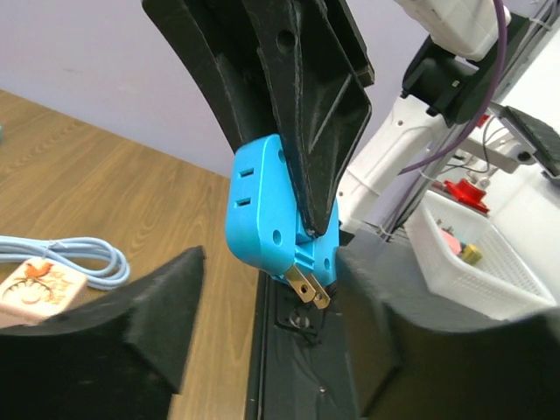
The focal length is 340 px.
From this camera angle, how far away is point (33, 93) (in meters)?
0.702

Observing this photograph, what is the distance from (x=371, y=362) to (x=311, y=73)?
0.125 meters

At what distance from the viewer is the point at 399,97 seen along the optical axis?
0.442 m

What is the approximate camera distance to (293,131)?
0.139m

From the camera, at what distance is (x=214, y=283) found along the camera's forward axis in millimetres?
502

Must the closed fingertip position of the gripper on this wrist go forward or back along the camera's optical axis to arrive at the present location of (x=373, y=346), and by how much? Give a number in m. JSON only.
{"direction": "back", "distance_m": 0.064}

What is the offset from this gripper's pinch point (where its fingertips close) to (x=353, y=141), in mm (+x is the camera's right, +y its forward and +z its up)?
(40, 19, 52)

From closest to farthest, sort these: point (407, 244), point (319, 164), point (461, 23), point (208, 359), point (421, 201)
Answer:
point (319, 164)
point (461, 23)
point (208, 359)
point (421, 201)
point (407, 244)

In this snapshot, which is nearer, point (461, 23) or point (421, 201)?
point (461, 23)

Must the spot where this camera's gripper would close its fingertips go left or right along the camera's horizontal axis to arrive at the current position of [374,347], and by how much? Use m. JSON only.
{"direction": "right", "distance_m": 0.029}

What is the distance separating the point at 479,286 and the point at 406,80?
17.81 inches

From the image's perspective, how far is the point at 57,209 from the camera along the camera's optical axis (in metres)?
0.485

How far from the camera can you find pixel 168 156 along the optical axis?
731 millimetres

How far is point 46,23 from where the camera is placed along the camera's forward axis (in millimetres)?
636

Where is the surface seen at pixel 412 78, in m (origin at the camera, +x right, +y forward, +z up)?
(0.162, 0.423, 0.170)

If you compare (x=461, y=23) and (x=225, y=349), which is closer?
(x=461, y=23)

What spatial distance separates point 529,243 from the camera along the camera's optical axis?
220.9 cm

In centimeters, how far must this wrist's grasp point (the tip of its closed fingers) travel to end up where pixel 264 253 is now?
2.6

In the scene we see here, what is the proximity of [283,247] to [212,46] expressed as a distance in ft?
0.303

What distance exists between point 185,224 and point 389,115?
363mm

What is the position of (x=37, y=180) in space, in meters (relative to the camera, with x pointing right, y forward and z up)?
(-0.372, 0.513, 0.052)

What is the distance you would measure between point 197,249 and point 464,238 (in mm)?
981

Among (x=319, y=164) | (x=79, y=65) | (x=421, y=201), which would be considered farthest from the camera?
(x=421, y=201)

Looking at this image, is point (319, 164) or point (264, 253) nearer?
point (264, 253)

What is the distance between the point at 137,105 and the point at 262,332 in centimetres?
53.9

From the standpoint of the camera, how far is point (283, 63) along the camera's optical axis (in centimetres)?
13.5

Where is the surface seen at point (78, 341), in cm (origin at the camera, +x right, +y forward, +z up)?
(-3.3, 5.6, -2.1)
